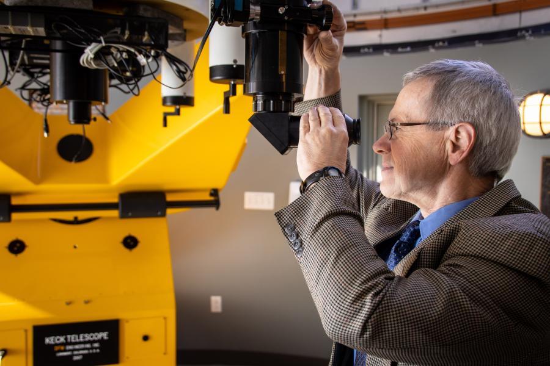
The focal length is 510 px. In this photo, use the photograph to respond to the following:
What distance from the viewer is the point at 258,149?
305 cm

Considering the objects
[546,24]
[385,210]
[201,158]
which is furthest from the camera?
[546,24]

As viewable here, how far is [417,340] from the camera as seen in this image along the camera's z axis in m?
0.74

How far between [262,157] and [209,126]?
1.67m

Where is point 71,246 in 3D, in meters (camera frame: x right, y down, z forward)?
(-0.67, 0.21, 1.68)

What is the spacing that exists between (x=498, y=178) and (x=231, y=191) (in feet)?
7.16

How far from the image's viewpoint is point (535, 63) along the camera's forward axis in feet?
8.04

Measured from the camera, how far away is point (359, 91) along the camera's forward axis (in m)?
2.87

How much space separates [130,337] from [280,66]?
1.13 m

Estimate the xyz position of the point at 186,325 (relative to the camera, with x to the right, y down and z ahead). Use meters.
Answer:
(-0.55, 0.89, 3.18)

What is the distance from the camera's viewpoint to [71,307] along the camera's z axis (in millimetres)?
1572

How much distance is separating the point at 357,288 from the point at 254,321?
2.55m

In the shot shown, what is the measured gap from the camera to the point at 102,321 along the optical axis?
5.15ft

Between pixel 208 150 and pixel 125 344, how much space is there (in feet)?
2.19

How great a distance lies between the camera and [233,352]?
126 inches

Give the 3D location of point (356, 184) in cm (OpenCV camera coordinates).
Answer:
(22, 0, 135)

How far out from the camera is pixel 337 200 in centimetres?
81

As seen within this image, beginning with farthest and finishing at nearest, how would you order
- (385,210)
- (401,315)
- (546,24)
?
1. (546,24)
2. (385,210)
3. (401,315)

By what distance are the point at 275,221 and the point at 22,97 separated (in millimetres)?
1681

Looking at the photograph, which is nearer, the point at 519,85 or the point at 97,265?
the point at 97,265

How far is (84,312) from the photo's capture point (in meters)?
1.57

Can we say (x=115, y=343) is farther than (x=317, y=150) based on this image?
Yes

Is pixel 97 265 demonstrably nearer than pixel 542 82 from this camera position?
Yes
